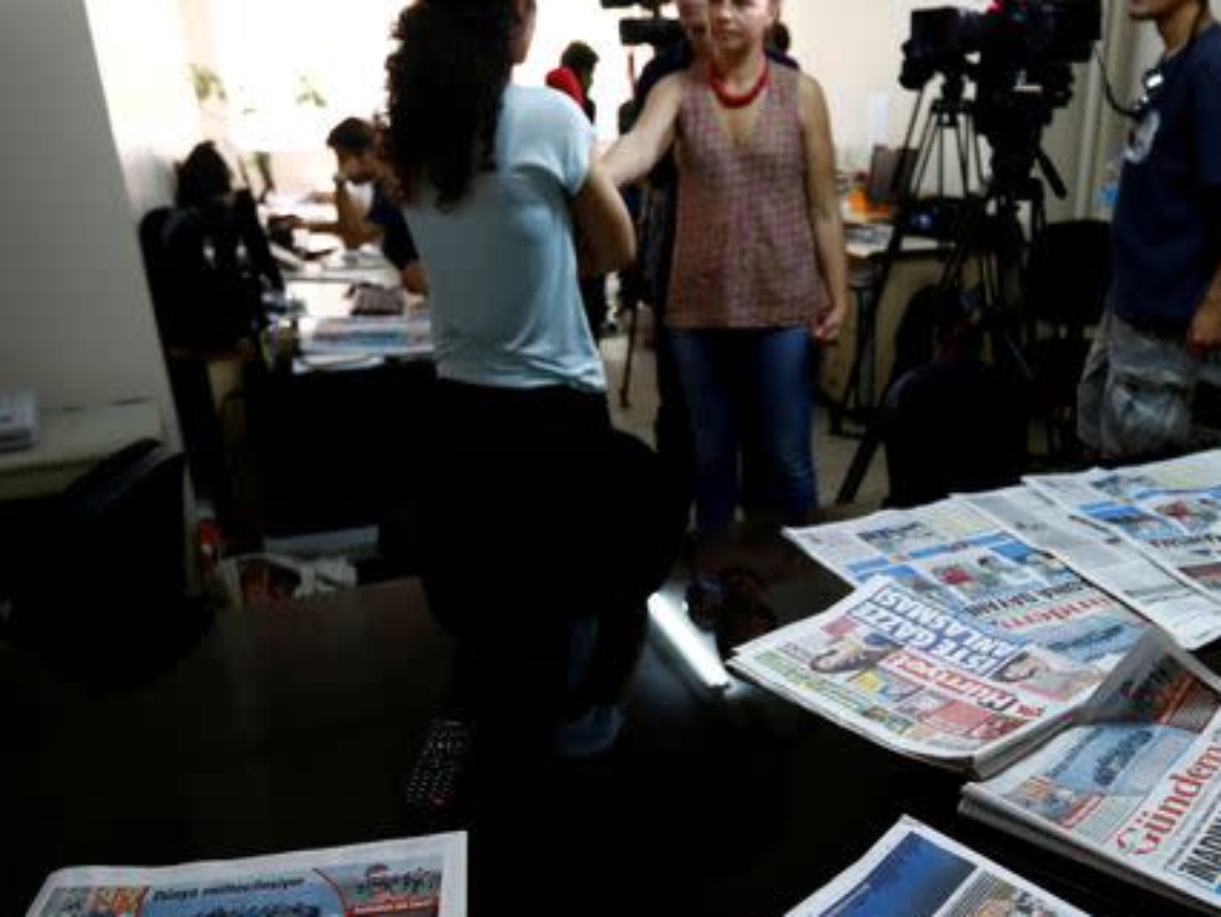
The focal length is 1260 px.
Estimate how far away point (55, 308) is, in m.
2.48
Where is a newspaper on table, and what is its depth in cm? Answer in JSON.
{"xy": [1182, 786], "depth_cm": 107.9}
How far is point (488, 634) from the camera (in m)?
1.25
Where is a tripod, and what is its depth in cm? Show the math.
Position in the image: (964, 239)
Endpoints: (849, 497), (958, 78)
Span in the image = √((958 - 849)² + (497 - 78)²) = 433 px
Physical span ≈ 102.3 cm
Depth = focal length · physical span / span in the image = 1260 · 102.3 / 433 = 297.7 cm
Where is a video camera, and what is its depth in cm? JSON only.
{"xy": [1004, 32], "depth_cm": 252.5}
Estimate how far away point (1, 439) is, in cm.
223.4
